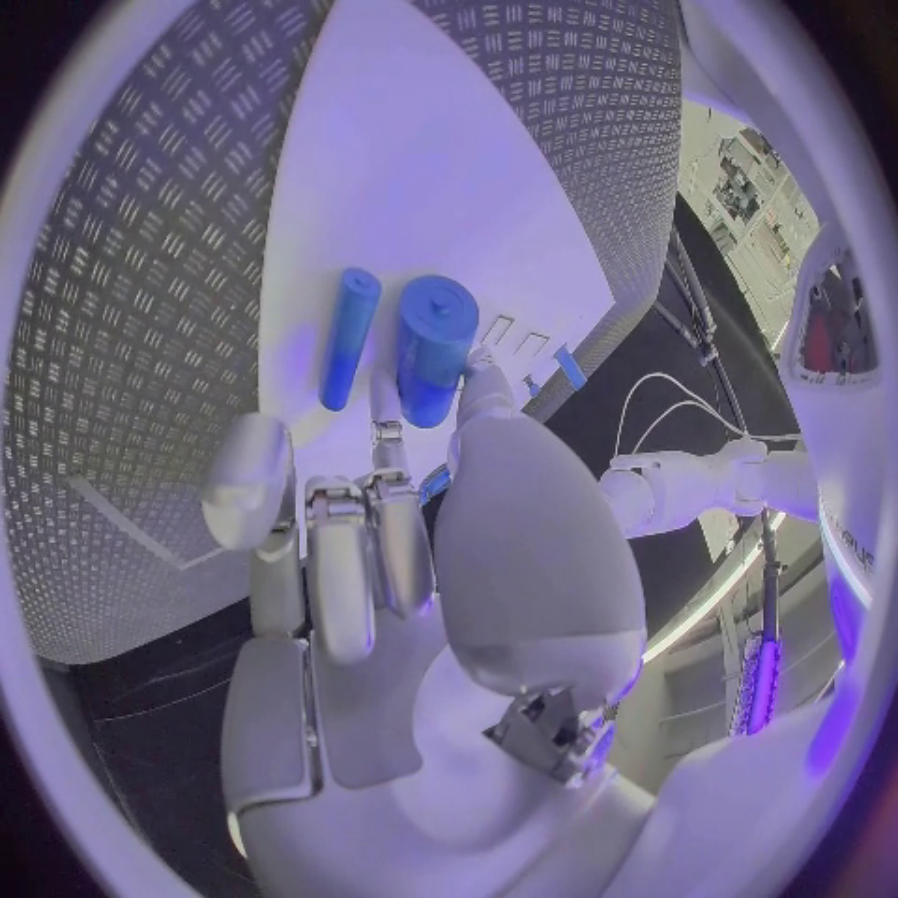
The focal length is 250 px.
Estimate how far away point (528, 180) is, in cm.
8.5
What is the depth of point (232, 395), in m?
0.089
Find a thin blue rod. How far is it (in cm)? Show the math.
Pixel: (350, 335)
Endpoints: (335, 411), (363, 271)
Size in the image = √((363 − 335)² + (411 − 271)²) = 143 px
Real size ≈ 5.3 cm
Depth = focal length × real size / size in the image = 250 × 5.3 / 143 = 9.3 cm
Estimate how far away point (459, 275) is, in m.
0.112
